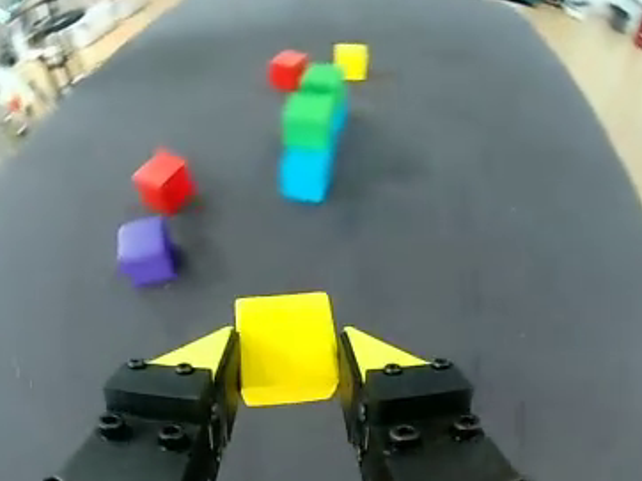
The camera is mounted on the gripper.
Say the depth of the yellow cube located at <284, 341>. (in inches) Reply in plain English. From the viewpoint of this photo, the yellow cube located at <284, 341> is 4.1 in away.
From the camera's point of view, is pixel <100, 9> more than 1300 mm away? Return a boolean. true
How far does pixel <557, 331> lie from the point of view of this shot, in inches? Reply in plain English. Seen from the camera, pixel <557, 331> lies at a depth of 8.2 in.
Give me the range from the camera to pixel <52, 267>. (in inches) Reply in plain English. Measured from the camera, pixel <52, 267> is 9.2 in away.
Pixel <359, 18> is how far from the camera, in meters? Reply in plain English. The distance between the lens and pixel <359, 18> is 0.488 m.
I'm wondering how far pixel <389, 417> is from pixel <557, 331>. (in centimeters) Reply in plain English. Measured point to point, pixel <557, 331> and pixel <389, 417> are 19.9 cm apart.
